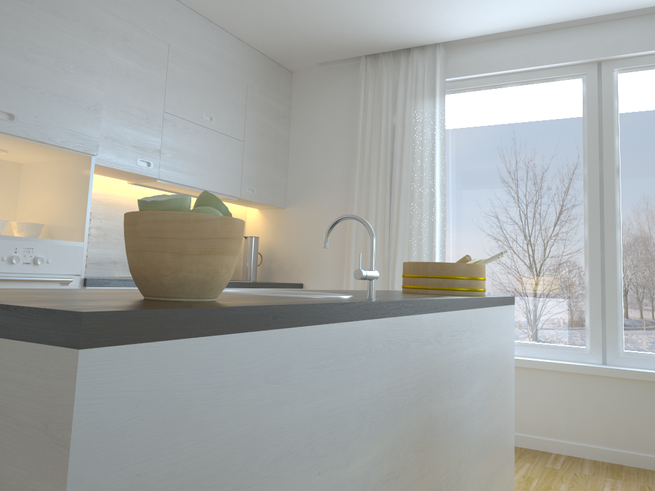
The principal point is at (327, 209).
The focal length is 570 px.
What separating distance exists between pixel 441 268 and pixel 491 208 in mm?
1621

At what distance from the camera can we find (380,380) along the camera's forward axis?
1.29 metres

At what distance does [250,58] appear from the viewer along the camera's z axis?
4243 mm

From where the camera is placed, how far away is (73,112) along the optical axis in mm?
2670

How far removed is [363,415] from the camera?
47.7 inches

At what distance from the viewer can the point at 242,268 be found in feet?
15.5

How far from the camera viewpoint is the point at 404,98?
418 centimetres

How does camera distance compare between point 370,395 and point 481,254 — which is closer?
point 370,395

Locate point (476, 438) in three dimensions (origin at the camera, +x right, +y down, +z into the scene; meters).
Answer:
(0.53, 0.82, 2.03)

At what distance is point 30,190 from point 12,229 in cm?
23

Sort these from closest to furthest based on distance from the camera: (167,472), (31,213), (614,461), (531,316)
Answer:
(167,472) < (31,213) < (614,461) < (531,316)

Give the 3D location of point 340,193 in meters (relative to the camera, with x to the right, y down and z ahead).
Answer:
(0.10, -0.13, 4.39)

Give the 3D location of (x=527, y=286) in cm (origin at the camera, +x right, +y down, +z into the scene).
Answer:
(132, 51, 373)

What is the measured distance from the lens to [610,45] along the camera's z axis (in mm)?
3588

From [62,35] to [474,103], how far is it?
270 cm

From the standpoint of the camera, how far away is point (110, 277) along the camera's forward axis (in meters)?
3.47

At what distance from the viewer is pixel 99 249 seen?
3.49 meters

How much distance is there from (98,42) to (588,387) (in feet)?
11.0

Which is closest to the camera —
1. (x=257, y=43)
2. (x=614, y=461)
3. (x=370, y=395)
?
(x=370, y=395)

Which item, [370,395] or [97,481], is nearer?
[97,481]

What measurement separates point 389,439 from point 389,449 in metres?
0.02

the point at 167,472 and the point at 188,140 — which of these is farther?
the point at 188,140

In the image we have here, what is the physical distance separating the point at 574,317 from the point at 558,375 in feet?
1.24
